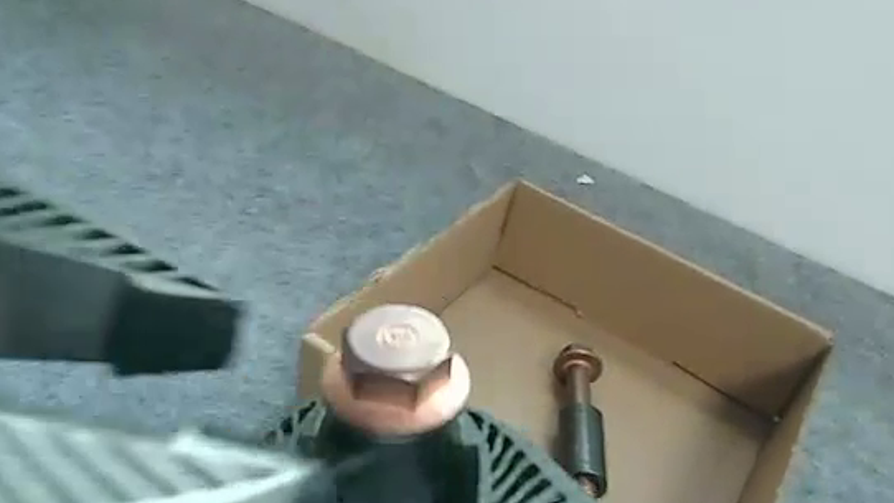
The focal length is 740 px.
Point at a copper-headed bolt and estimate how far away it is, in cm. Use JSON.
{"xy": [583, 446], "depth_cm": 28.0}
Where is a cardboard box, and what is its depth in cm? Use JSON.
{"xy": [703, 393], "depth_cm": 34.1}
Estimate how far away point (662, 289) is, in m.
0.336
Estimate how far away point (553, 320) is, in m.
0.363
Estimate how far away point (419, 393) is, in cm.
10.7
